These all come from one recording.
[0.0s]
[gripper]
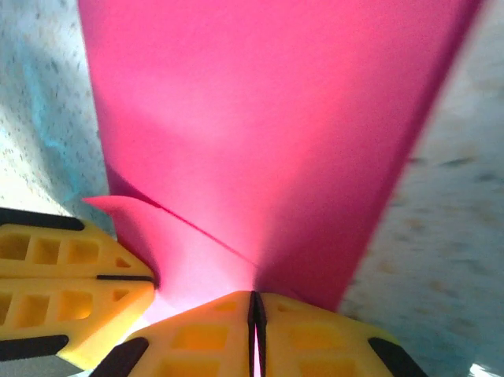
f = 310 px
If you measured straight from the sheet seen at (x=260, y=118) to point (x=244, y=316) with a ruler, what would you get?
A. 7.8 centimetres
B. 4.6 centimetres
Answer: B
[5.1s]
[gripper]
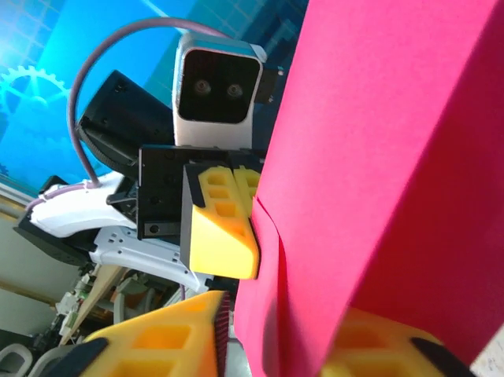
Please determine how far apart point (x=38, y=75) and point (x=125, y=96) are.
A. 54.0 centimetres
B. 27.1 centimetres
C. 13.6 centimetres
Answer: A
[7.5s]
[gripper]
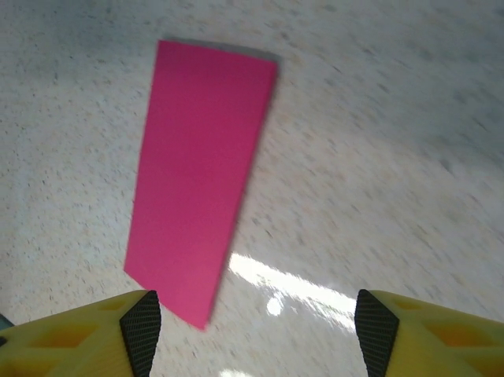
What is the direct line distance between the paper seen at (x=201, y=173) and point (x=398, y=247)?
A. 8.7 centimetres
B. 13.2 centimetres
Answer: B
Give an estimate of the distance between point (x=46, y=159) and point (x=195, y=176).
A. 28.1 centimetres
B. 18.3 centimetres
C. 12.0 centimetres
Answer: B
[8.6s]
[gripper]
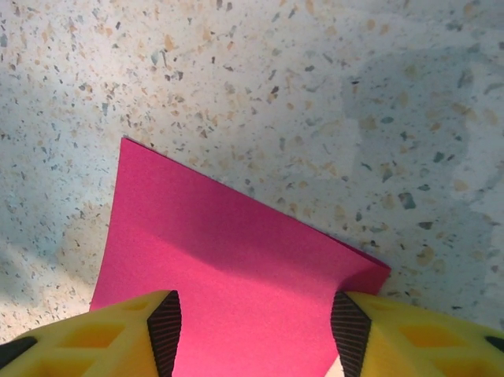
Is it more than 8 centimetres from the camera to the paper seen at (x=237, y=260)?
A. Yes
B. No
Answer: A
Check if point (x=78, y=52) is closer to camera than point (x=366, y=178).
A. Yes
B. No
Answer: B
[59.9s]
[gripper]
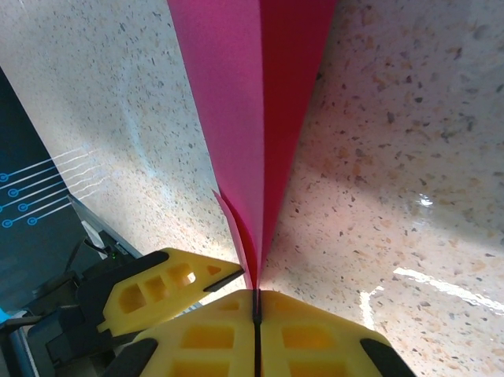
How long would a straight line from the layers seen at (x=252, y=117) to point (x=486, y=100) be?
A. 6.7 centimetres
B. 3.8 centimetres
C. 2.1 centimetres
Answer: A
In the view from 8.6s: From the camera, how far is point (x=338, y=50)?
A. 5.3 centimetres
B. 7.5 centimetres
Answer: B
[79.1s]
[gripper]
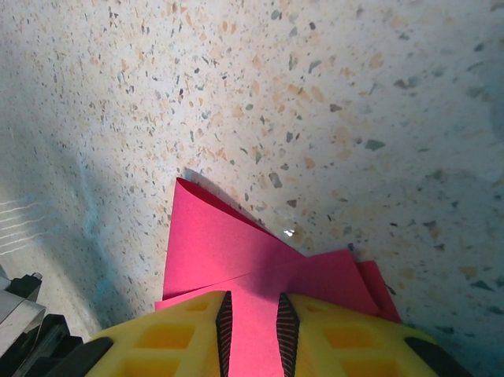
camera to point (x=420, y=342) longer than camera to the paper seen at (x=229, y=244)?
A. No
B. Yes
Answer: A
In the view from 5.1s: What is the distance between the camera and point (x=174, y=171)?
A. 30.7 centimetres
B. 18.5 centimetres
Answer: B
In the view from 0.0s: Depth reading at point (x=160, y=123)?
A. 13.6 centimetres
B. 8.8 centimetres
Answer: B
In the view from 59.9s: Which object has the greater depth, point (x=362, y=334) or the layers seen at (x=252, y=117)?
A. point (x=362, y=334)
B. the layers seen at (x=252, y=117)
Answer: B
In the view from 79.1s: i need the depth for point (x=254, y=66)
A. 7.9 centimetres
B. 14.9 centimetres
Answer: A
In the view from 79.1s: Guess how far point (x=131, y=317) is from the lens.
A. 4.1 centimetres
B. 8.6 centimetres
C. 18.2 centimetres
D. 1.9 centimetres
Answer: C
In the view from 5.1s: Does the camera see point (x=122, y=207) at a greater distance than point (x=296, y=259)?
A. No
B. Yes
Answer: B
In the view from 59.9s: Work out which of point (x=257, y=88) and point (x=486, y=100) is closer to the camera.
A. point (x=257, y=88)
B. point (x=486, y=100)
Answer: B
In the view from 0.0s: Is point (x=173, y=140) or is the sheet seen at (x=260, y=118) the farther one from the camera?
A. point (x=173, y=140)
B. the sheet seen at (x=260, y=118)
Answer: A
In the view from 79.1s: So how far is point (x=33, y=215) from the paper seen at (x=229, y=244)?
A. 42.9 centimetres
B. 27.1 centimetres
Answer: B
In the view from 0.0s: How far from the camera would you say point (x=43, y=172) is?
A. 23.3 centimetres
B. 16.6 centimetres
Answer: B
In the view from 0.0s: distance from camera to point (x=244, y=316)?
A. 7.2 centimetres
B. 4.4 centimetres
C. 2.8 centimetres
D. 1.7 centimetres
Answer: A
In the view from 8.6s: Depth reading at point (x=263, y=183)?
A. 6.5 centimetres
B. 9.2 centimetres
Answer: B
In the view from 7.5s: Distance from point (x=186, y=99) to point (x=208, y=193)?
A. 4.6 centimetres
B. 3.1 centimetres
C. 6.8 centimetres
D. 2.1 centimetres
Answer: C
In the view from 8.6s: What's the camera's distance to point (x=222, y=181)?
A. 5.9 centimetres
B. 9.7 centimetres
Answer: B
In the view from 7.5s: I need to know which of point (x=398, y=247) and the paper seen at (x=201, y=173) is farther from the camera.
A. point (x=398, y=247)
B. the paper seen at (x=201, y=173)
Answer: B
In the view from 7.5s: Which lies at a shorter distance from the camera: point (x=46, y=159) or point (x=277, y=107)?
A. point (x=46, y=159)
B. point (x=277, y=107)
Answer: B
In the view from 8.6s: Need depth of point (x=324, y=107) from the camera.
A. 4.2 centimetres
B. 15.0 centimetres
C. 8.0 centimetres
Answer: C
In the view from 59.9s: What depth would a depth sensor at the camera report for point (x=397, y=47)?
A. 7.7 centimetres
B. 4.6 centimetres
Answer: A
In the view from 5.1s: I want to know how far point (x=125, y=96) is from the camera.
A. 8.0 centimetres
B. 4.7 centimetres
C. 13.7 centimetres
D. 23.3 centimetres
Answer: D
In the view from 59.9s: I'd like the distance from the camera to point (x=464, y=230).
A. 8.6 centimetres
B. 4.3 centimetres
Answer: A
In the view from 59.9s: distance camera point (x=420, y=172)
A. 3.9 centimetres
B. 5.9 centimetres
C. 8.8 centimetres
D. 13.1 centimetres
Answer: C
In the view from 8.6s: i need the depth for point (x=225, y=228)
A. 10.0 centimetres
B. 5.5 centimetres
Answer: A
